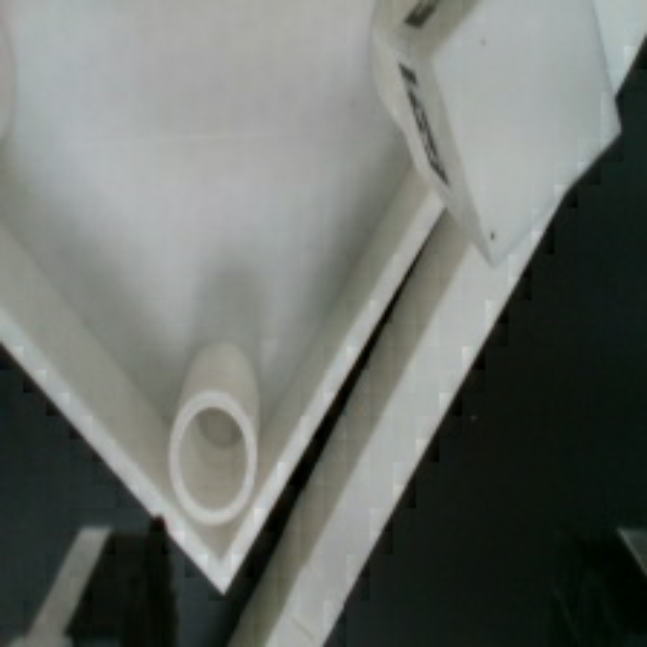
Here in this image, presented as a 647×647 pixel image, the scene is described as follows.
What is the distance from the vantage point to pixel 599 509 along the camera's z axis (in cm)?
23.7

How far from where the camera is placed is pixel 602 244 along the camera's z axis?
0.678ft

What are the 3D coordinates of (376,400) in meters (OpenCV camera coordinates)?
(0.020, 0.019, 0.187)

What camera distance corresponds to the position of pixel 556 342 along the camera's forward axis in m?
0.21

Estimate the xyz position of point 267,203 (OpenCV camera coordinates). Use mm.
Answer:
(-25, -27, 188)

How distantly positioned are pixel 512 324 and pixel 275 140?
4.60 inches

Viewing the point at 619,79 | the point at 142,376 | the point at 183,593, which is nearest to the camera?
the point at 619,79

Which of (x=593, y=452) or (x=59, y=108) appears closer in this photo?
(x=59, y=108)

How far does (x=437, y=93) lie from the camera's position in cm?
9.5

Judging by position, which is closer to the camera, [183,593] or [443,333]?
[443,333]

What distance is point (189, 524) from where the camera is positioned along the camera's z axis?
0.18 m

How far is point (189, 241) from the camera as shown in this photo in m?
0.19

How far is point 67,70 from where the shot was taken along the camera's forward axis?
0.556 feet

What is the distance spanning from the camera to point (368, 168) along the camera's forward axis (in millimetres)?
188

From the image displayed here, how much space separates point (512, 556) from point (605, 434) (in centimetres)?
5.7

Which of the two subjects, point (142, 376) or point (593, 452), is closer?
point (142, 376)

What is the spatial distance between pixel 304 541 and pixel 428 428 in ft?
0.20

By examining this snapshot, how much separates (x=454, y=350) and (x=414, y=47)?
8.8 cm

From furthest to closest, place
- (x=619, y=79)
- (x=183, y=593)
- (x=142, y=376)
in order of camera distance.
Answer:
(x=183, y=593) > (x=142, y=376) > (x=619, y=79)

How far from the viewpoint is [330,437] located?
0.21 metres

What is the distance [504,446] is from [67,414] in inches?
7.50

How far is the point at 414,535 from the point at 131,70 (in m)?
0.17

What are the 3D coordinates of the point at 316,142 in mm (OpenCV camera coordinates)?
(-5, -40, 185)
